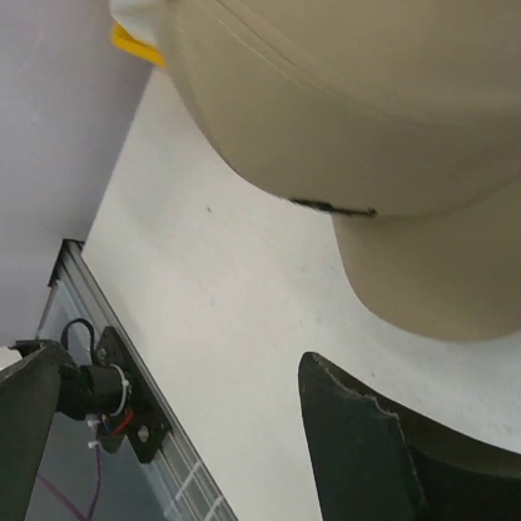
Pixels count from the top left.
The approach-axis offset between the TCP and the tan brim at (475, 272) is 3.0 in.
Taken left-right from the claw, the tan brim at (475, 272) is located 5.4 in right.
